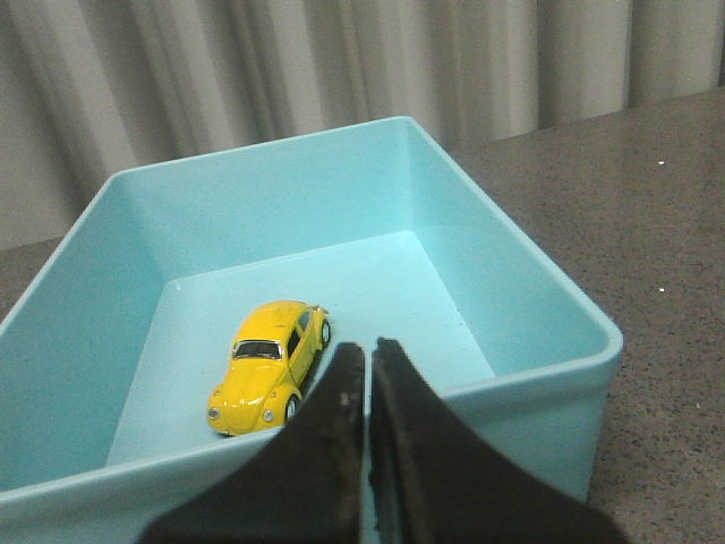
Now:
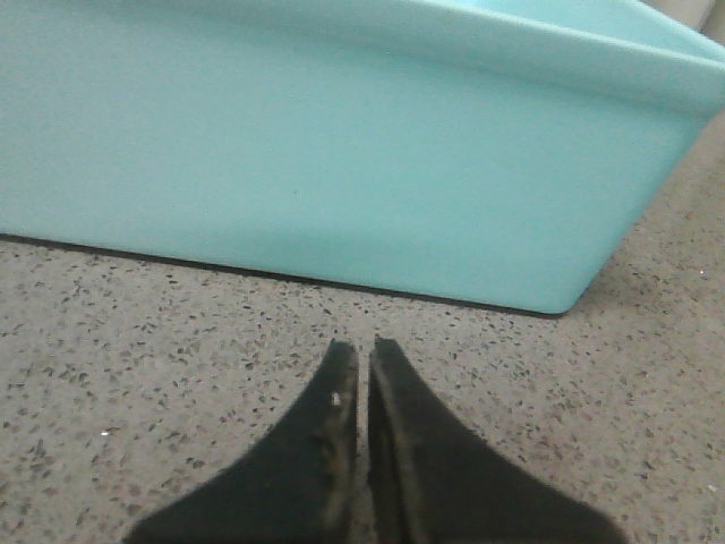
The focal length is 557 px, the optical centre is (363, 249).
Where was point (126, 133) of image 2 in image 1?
out of view
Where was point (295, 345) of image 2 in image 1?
out of view
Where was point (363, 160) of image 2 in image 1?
hidden
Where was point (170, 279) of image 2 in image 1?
out of view
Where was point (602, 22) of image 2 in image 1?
[504, 242]
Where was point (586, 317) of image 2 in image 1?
hidden
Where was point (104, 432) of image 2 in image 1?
out of view
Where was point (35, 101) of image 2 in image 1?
out of view
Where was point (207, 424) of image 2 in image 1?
out of view
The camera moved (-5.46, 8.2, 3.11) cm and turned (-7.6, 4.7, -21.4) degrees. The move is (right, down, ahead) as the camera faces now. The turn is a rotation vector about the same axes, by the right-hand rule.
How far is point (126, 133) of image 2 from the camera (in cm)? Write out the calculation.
Same point in image 1: out of view, so can't triangulate
Depth ≈ 15.9 cm
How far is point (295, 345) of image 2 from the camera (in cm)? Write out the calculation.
Same point in image 1: out of view, so can't triangulate
Depth ≈ 17.9 cm
